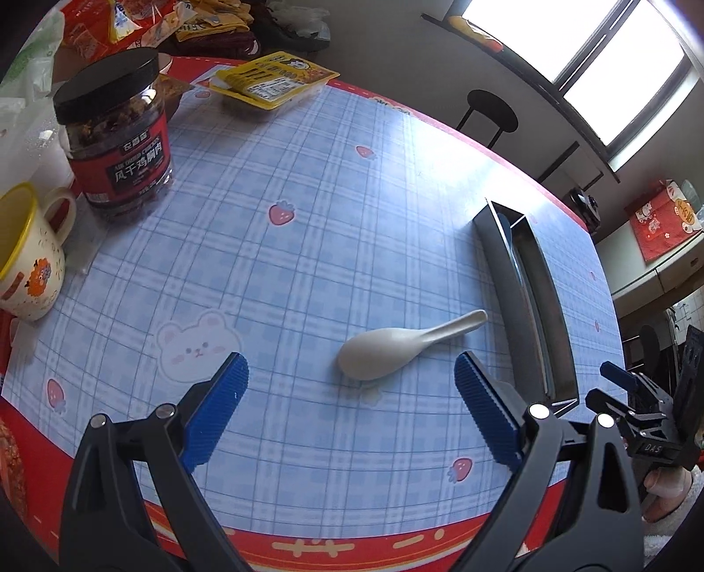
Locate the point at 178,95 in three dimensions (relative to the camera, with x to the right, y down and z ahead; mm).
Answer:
(-213, -230, 221)

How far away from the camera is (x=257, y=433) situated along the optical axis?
0.161 m

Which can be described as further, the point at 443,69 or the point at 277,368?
the point at 443,69

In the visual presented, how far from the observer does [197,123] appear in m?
0.263

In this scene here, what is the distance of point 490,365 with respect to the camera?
0.251 meters

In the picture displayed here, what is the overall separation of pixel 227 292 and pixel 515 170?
64.4 cm

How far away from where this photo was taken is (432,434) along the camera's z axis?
0.657 feet

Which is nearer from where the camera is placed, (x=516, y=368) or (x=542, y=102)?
(x=516, y=368)

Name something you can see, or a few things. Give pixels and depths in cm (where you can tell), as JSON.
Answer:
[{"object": "snack jar", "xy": [117, 137]}, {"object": "yellow-rimmed mug", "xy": [27, 260]}, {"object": "white ceramic spoon", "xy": [396, 346], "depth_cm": 20.0}, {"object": "yellow packet", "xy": [273, 79], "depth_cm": 28.3}, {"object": "tray", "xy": [502, 282], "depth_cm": 29.0}]

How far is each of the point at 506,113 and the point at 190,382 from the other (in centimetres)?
126.4

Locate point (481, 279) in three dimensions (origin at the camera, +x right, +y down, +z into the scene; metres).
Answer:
(0.157, -0.004, 0.301)

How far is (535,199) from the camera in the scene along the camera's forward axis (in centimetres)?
48.8

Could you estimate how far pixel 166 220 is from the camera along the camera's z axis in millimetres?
201

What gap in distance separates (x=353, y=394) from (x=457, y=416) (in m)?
0.105

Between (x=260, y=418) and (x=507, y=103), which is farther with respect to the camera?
(x=507, y=103)

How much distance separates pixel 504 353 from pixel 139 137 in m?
0.403

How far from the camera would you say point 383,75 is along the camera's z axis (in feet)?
3.013

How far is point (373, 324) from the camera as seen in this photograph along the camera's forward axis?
22.8 cm
